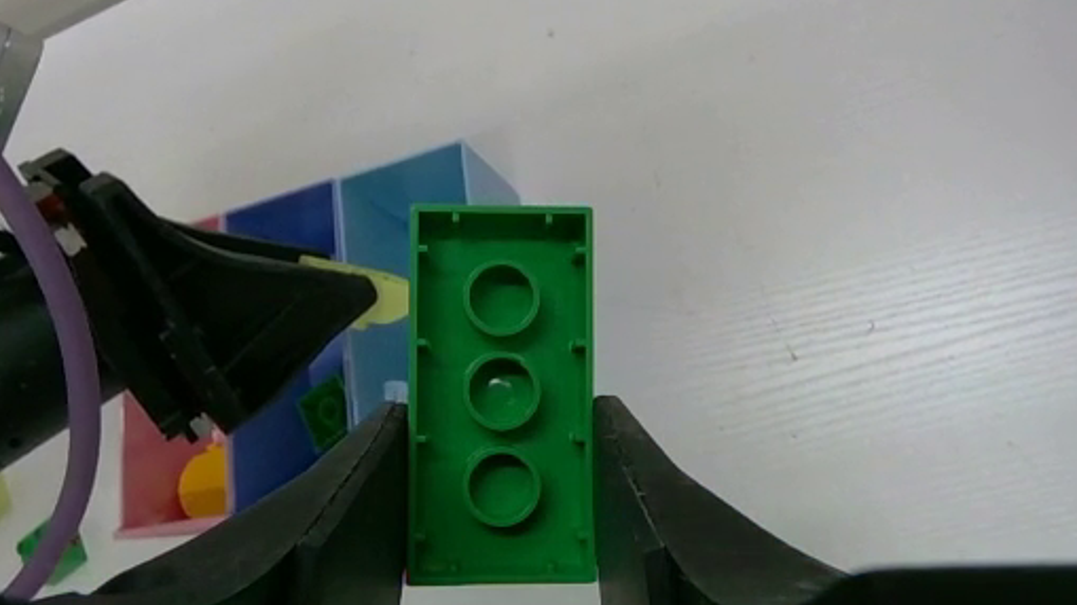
How wide is the green brick at pixel (502, 350) from the gripper's point of view?
a) 1.9 cm
b) 3.0 cm
Answer: b) 3.0 cm
how big is the green brick at pixel (502, 350) lengthwise
a) 1.4 cm
b) 13.3 cm
c) 6.2 cm
d) 2.9 cm
Answer: c) 6.2 cm
From this vantage point, how far off is the green brick at pixel (502, 350)?
a) 14.2 cm
b) 21.4 cm
Answer: a) 14.2 cm
